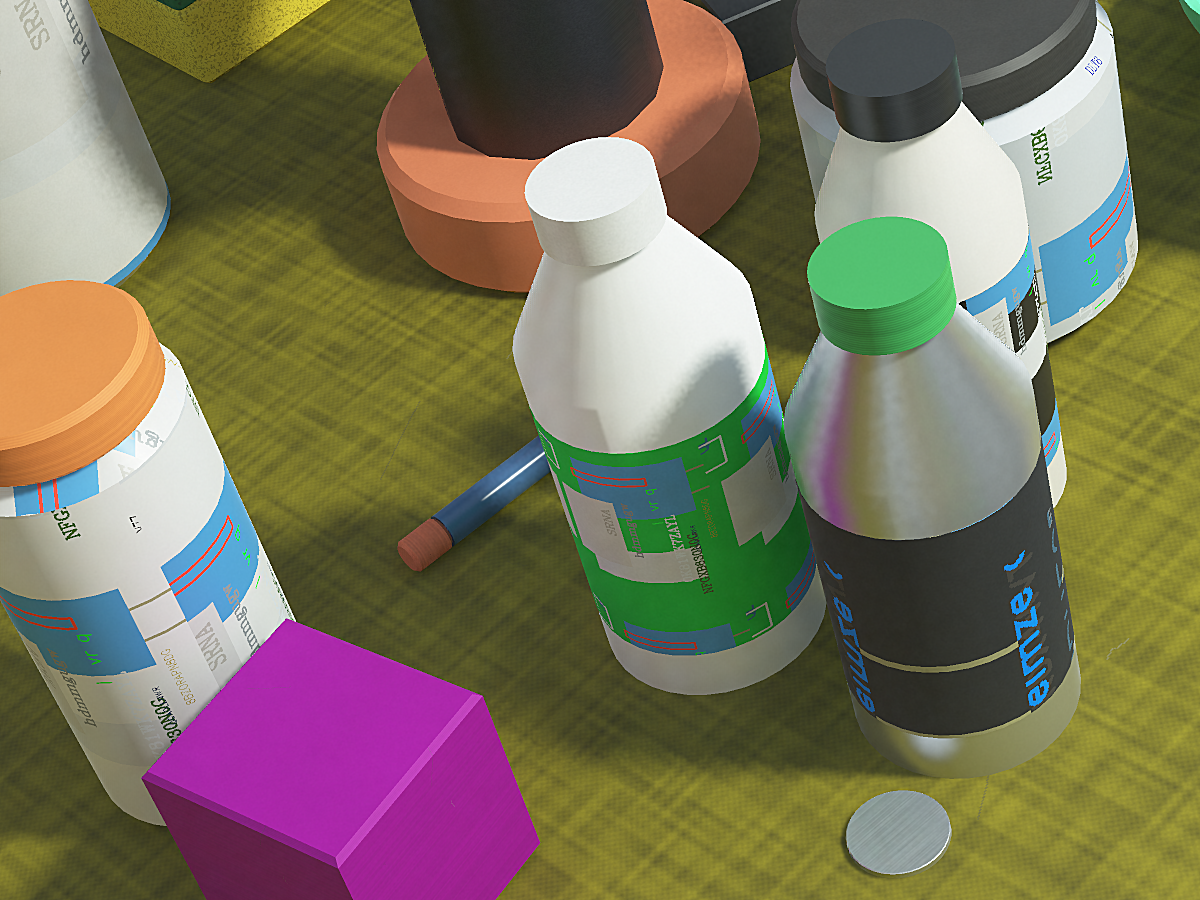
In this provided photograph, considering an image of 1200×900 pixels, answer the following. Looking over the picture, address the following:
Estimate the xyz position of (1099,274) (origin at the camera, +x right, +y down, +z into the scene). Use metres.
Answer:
(0.136, -0.048, 0.728)

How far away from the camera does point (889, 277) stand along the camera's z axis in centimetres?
56.1

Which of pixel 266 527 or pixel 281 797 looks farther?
pixel 266 527

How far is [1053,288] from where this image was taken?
2.363 ft

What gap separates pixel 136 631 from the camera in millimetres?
627

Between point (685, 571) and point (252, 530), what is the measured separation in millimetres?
107

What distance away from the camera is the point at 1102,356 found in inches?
28.78

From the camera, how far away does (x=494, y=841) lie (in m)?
0.634

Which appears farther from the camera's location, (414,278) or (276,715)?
(414,278)

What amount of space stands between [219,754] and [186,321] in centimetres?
25.0

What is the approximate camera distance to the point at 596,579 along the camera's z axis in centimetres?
66.4

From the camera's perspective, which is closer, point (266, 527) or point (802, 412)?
point (802, 412)

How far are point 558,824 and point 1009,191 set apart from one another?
0.188 metres

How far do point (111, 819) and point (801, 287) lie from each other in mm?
250

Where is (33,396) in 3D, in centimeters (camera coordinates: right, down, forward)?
(-12.7, -1.2, 59.8)

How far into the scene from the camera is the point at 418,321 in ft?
2.663

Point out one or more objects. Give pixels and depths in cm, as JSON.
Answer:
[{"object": "bottle", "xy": [929, 511], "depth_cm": 57.6}]

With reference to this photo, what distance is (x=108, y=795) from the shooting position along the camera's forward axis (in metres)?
0.697
